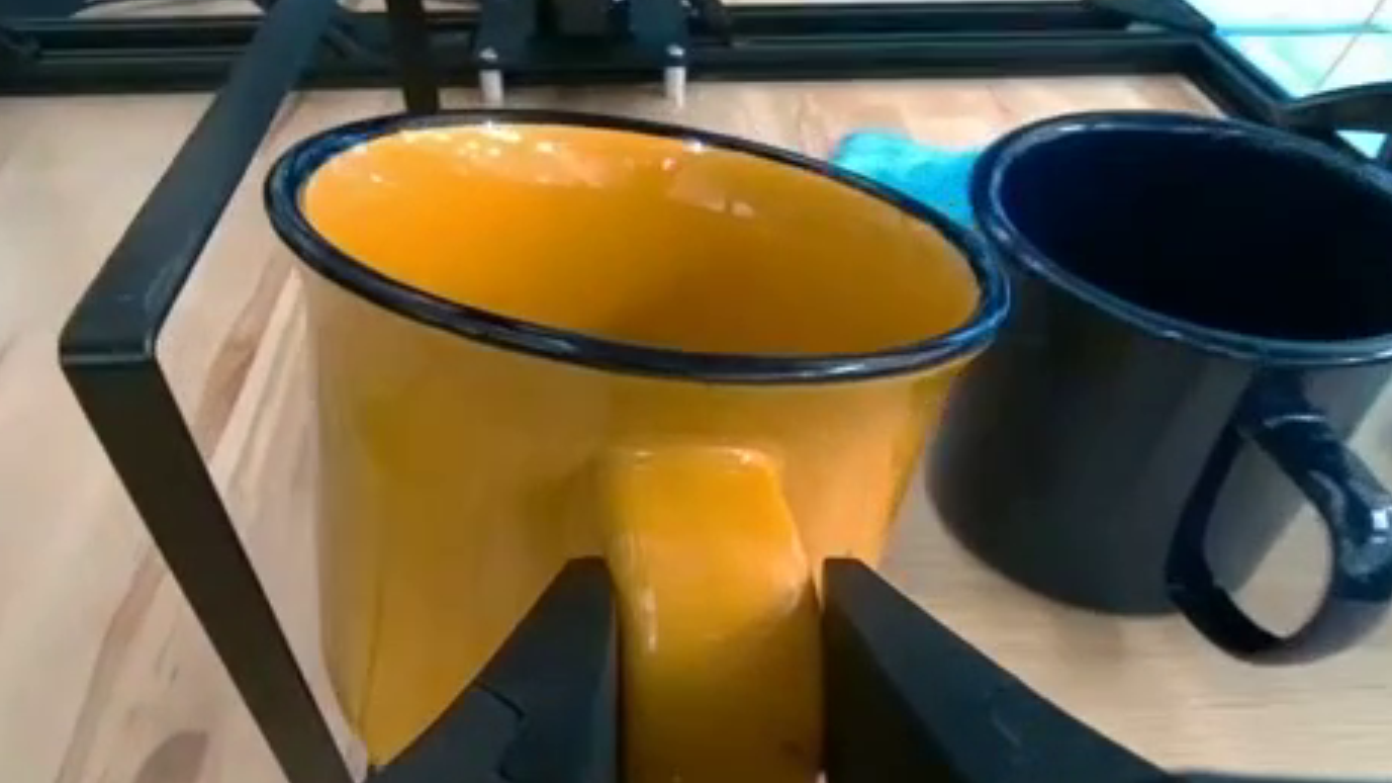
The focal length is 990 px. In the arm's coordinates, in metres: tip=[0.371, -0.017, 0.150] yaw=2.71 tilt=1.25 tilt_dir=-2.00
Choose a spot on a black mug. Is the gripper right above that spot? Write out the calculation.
Black mug: at (1217, 347)
Going straight down, the gripper lands at: (724, 607)
Error right in the picture ≈ 0.099 m
Error up in the picture ≈ 0.080 m
Picture right, in the arm's axes = (cos(yaw), sin(yaw)) = (cos(2.71), sin(2.71)) = (-0.908, 0.418)
Picture up, in the arm's axes = (-sin(yaw), cos(yaw)) = (-0.418, -0.908)
Move = error right × picture right + error up × picture up = 0.099 × (-0.908, 0.418) + 0.080 × (-0.418, -0.908) = (-0.123, -0.031) m
New position = tip + move = (0.371, -0.017) + (-0.123, -0.031) = (0.248, -0.048) m
Distance to move = √((-0.123)² + (-0.031)²) = 0.127 m
Lined up (within 0.02 m)? 0.127 ≥ 0.02, so no
